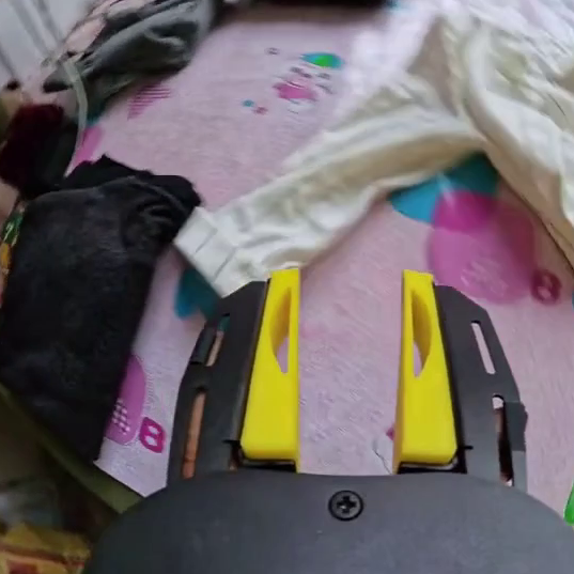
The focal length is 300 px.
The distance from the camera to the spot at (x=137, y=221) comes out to 260 mm.
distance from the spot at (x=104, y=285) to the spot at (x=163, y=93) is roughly 299 mm
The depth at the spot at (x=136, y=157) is 341 mm.
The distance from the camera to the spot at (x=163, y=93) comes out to 366 mm.
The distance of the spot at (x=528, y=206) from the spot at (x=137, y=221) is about 371 mm.
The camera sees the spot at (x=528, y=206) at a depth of 220 mm.
